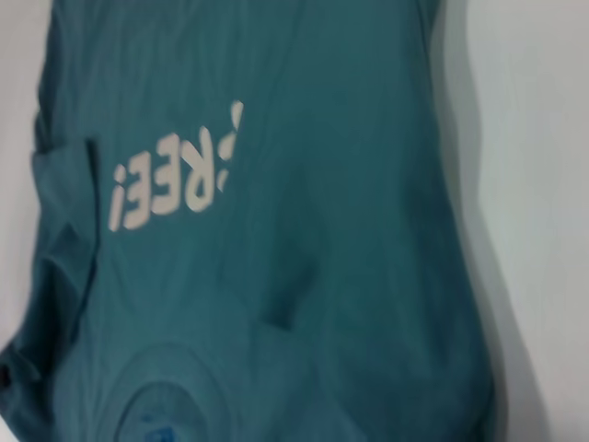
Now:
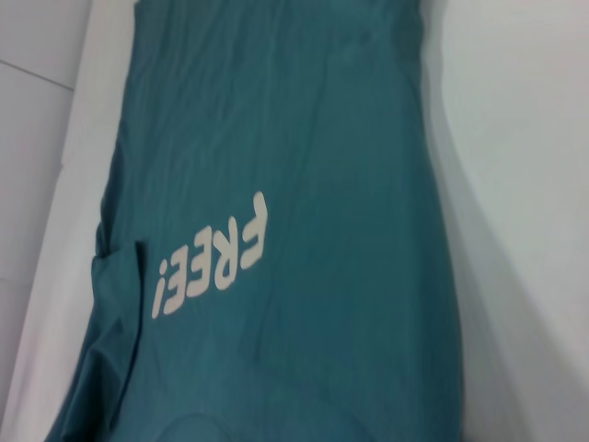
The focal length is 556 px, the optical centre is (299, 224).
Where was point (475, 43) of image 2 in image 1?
[542, 32]
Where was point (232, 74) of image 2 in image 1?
out of view
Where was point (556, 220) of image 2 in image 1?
out of view
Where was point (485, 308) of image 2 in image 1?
[532, 389]
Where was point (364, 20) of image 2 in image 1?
out of view
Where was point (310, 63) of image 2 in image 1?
out of view
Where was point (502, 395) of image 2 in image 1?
out of view
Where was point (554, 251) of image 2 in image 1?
out of view
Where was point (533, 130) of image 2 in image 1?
out of view
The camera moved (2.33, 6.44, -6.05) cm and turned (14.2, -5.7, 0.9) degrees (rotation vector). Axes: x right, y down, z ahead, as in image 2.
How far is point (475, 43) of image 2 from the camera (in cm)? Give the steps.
Match in image 1: (542, 32)
Lens distortion: small
Corrected for the turn = (542, 32) rotated by (-14.2, 5.7, -0.9) degrees = (594, 167)
Disparity in y = 167 - 43 = 124 px
Pixels from centre = 167 - 224 = -57 px
Depth = (focal length * move down - pixels from centre * move ahead) / disparity = (556 * 6.44 - (-57) * (-6.05)) / 124 = (3580.64 - 344.85) / 124 = 3235.79 / 124 = 26.1 cm
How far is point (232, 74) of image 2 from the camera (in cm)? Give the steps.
Match in image 1: out of view, so can't triangulate
Depth by eye: about 47.3 cm
